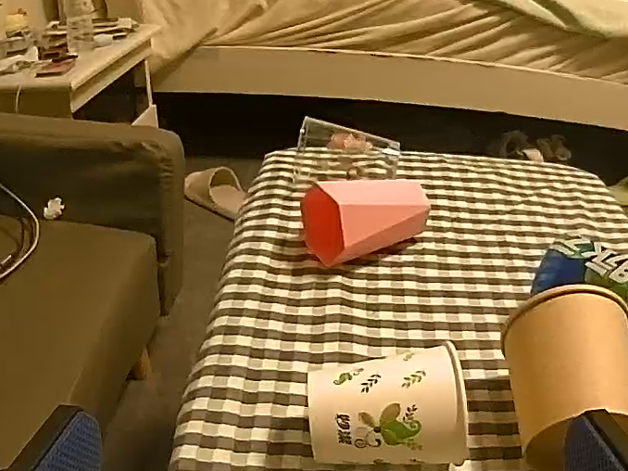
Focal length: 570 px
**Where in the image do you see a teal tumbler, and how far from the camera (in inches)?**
Can't see any teal tumbler

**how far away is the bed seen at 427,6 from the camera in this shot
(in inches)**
54.3in

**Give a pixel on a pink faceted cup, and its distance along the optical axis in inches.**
367,222, 17.5in

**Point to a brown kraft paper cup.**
575,373

